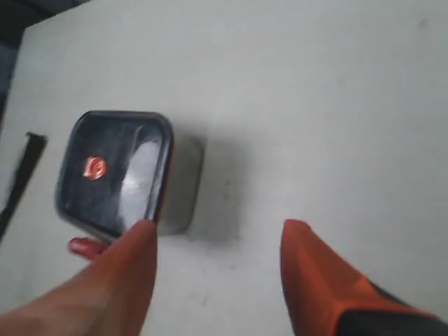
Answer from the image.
the lid located at [113, 182] forward distance from tips along the gripper's pointing direction:
271 mm.
lateral correction for the lid located at [113, 182]:
Left.
